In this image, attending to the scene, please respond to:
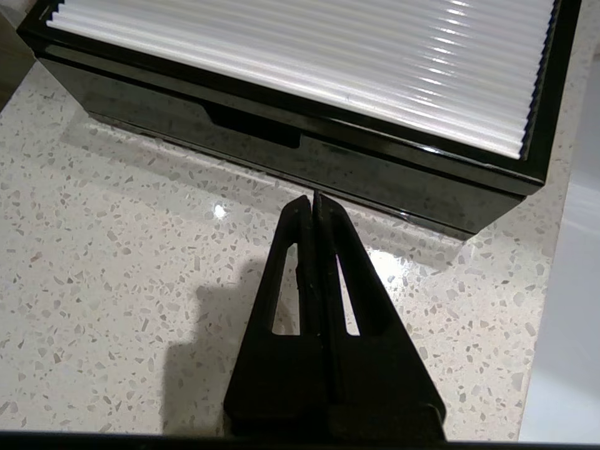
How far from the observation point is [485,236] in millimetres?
207

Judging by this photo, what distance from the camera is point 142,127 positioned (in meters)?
0.212

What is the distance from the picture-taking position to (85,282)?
198 mm

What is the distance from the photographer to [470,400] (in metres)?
0.181

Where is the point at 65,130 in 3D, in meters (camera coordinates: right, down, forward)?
(-0.135, -0.054, 0.226)

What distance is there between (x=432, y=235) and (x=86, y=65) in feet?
0.583

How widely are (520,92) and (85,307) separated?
0.692 ft

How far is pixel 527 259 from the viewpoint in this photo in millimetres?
203

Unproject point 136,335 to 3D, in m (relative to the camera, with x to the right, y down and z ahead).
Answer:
(-0.079, 0.053, 0.189)

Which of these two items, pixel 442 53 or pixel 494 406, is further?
pixel 494 406

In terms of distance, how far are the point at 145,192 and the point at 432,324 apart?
160 millimetres

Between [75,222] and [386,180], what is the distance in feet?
0.526

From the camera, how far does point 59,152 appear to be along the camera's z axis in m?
0.222

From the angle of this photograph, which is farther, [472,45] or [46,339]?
[46,339]

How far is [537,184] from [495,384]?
0.313ft

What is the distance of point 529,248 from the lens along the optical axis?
0.673ft

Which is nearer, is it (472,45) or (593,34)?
(472,45)

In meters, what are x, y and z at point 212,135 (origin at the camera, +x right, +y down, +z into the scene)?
(-0.041, -0.042, 0.191)

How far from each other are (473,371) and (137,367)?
15.4 centimetres

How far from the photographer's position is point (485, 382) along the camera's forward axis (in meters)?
0.184

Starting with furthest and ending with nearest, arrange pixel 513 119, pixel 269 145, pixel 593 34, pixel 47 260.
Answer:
1. pixel 593 34
2. pixel 47 260
3. pixel 269 145
4. pixel 513 119

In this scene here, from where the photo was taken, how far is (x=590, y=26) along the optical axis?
0.250m

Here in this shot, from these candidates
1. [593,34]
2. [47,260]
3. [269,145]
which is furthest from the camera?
[593,34]
